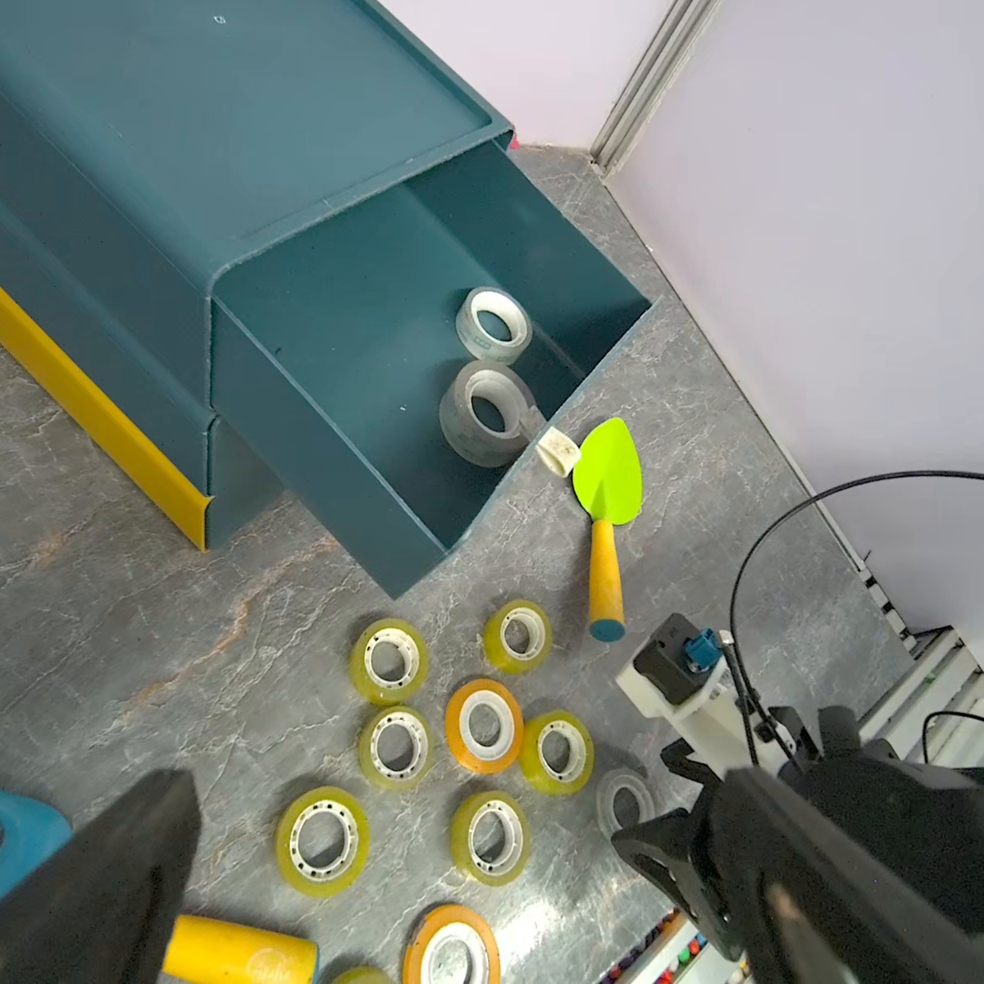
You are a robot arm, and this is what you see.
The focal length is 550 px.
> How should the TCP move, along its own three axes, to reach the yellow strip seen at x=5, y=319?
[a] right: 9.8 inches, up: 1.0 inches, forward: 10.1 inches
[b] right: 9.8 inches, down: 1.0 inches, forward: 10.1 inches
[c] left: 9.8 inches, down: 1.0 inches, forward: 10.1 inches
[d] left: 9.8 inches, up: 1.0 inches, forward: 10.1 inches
[d] left: 9.8 inches, up: 1.0 inches, forward: 10.1 inches
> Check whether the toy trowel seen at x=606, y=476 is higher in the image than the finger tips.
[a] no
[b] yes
[b] yes
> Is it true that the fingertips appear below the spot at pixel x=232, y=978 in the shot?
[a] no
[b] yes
[a] no
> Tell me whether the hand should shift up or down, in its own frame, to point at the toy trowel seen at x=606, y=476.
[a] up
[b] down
[b] down
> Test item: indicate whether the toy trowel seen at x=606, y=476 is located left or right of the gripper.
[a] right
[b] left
[a] right
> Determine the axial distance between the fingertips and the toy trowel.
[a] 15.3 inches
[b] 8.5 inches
[a] 15.3 inches
